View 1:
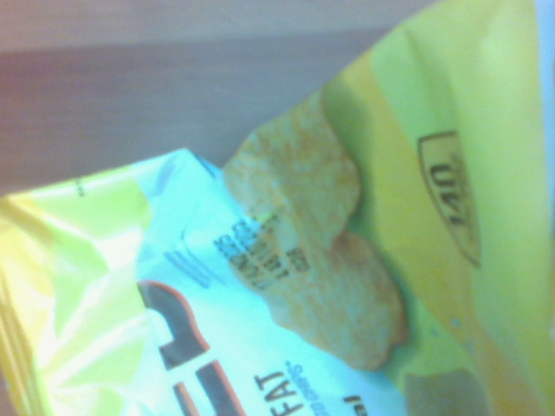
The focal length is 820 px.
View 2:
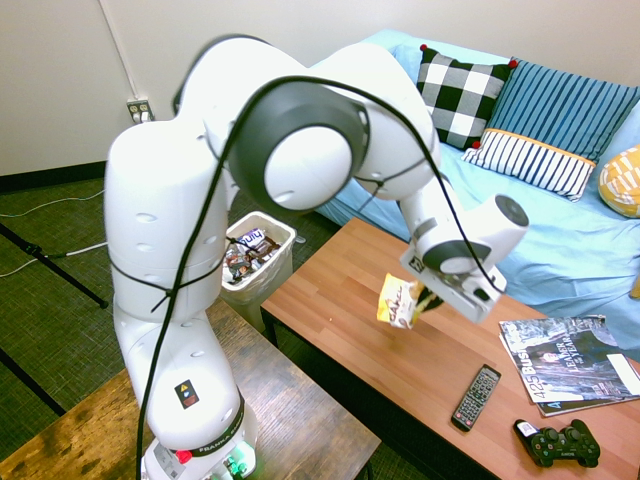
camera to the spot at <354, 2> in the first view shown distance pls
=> 260 millimeters
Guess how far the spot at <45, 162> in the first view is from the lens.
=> 292 millimeters
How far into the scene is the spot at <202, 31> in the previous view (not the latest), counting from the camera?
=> 273 millimeters
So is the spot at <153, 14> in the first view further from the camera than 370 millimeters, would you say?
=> no
